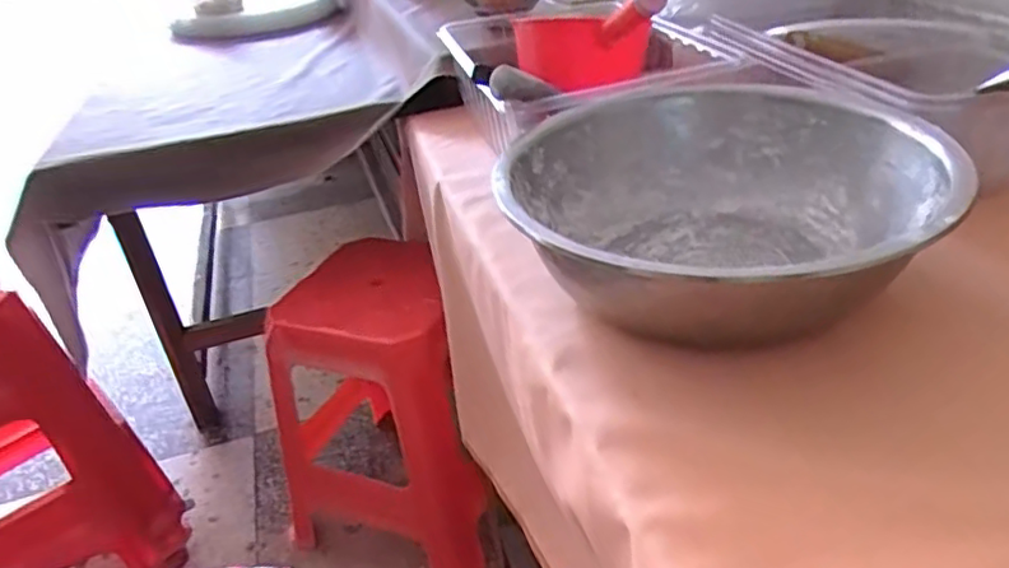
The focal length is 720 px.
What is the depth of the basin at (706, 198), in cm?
61.4
